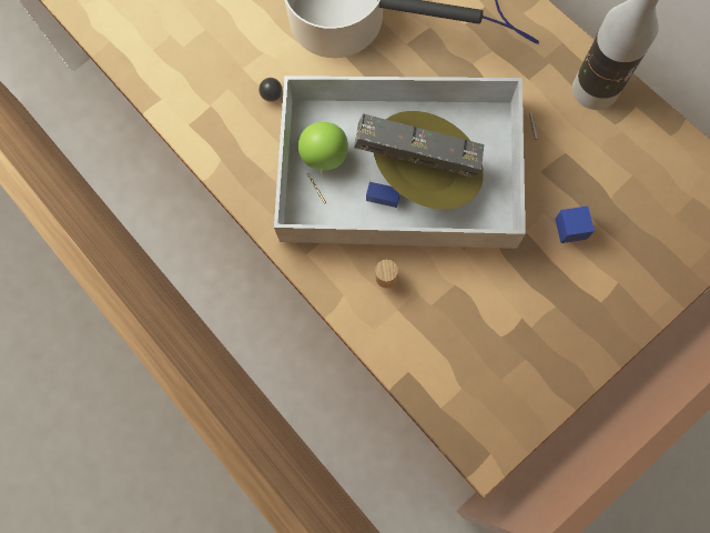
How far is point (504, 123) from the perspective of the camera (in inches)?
50.51

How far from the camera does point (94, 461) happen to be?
1785mm

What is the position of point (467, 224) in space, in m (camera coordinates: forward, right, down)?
(1.237, 0.180, -0.067)

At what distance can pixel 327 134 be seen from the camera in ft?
3.934

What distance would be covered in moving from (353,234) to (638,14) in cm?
50.5

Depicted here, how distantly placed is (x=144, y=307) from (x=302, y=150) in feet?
1.568

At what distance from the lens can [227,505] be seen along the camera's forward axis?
1.751 meters

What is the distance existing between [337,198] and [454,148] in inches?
8.08

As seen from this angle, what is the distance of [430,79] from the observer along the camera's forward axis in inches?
48.38

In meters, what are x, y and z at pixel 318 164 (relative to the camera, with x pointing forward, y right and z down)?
(1.218, -0.058, -0.163)

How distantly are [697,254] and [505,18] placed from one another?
50.7cm

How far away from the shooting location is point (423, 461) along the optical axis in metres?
1.769

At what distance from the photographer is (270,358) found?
1.841m

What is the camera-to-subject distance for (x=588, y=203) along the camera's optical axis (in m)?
1.245

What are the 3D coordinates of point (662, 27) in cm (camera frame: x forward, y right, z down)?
(145.9, 57.4, -44.7)

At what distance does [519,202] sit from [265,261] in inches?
34.40

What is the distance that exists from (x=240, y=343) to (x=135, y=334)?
1.195 m

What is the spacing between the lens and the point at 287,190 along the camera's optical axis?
1261mm
